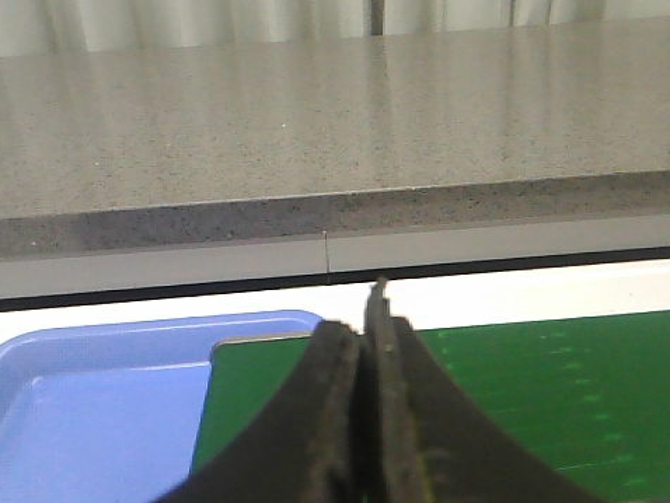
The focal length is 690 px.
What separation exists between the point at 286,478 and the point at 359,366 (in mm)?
39

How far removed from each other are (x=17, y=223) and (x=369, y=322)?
55.7 cm

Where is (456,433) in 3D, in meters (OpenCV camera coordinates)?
(0.014, 0.021, 0.080)

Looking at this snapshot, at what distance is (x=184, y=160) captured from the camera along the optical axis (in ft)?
2.263

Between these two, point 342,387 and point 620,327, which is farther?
point 620,327

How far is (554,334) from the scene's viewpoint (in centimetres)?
44.4

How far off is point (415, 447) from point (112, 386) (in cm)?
50.1

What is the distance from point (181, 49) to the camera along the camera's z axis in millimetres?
1127

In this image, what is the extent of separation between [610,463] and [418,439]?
31.7 centimetres

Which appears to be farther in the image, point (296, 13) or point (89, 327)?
point (296, 13)

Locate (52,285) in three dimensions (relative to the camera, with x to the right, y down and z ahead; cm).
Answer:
(-25.6, 3.0, 64.1)

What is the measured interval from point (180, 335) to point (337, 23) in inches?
29.79

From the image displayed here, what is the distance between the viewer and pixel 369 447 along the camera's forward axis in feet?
0.351

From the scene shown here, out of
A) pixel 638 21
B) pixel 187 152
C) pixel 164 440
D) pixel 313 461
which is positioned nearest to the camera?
pixel 313 461

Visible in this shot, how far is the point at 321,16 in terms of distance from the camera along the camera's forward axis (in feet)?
3.738

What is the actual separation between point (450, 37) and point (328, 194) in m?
0.632

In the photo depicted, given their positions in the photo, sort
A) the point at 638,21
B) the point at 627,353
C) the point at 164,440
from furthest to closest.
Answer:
the point at 638,21 → the point at 164,440 → the point at 627,353

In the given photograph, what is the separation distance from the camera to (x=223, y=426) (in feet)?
1.315

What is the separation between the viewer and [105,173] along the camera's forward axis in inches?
26.51

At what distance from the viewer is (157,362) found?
55.2cm

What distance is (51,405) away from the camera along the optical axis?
0.526 metres

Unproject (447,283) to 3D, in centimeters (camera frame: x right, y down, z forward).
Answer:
(10.4, 3.0, 63.5)

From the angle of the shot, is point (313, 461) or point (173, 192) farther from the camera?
point (173, 192)
